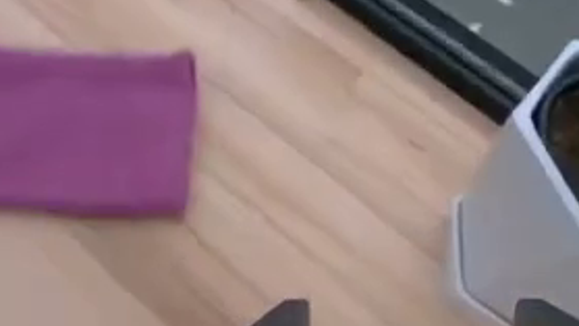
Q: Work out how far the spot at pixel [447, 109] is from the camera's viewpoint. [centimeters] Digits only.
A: 49.9
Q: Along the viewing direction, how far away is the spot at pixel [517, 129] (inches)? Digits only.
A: 12.0
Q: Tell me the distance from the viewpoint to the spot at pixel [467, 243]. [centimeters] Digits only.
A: 39.0
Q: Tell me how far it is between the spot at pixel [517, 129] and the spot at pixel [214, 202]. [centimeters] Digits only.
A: 19.8
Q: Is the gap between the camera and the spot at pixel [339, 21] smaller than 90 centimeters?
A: Yes
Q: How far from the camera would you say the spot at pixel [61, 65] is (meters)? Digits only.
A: 0.458
